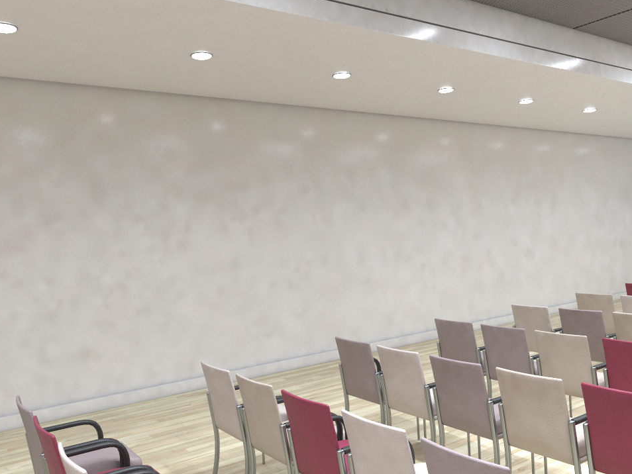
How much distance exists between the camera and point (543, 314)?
20.1 ft

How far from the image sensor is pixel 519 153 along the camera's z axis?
10.8 m

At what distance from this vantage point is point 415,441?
16.0ft

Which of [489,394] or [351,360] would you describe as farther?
[489,394]

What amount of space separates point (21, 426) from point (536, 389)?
496cm

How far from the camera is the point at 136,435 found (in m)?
5.41

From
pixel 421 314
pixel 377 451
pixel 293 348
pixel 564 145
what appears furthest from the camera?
pixel 564 145

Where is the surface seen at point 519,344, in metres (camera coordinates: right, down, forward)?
(1.72, 0.91, 4.98)

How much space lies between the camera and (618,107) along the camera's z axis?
934 centimetres

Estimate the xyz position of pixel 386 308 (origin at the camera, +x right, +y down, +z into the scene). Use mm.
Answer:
(1057, 1078, 8810)

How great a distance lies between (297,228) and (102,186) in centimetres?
261

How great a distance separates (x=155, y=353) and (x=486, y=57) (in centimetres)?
486

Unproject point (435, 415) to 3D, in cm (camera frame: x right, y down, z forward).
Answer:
(87, 131, 430)

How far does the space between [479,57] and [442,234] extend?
155 inches

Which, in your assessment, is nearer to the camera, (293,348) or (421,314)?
(293,348)

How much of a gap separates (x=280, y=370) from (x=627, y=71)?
5921mm

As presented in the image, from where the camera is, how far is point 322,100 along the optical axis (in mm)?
7655

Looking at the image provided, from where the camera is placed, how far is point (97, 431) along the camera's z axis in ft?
12.6

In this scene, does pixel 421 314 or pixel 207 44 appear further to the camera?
pixel 421 314

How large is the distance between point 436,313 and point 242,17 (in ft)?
20.3

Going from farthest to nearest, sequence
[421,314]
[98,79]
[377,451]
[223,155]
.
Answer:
[421,314] > [223,155] > [98,79] > [377,451]

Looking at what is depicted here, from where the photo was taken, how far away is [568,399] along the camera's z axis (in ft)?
19.1

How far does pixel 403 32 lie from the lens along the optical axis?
5302mm
